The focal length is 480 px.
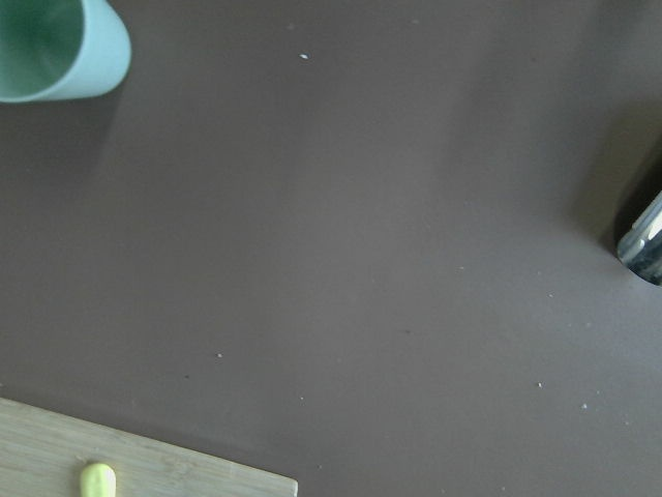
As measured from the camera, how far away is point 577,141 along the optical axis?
1.022 feet

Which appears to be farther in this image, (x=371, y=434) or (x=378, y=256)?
(x=371, y=434)

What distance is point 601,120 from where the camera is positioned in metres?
0.309

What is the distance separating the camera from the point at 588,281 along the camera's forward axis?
0.332 meters

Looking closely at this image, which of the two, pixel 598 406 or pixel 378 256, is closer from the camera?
pixel 378 256

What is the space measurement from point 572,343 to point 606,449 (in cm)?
9.5

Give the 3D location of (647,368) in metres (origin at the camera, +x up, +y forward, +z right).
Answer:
(-0.089, 0.348, 0.230)

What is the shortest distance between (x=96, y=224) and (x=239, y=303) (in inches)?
4.13

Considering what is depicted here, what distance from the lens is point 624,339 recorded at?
34.3 cm

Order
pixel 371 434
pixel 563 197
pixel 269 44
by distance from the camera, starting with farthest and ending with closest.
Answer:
pixel 371 434, pixel 563 197, pixel 269 44

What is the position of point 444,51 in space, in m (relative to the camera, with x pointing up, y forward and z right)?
(0.121, 0.296, 0.069)

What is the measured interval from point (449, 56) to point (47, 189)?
26.6 centimetres

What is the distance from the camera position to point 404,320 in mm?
332

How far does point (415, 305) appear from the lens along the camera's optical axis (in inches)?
13.01

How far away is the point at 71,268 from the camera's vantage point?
0.314 m

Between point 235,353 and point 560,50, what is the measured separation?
0.290 meters

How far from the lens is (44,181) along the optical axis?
0.301 metres

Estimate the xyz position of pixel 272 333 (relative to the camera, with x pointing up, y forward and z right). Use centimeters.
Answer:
(-6.0, 33.0, -4.1)

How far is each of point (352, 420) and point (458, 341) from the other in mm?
96

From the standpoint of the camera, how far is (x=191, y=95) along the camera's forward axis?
29.5 cm

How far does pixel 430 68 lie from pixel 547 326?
0.638 feet

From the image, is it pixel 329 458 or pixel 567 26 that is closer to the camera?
pixel 567 26

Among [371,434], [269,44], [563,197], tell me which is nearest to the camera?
[269,44]
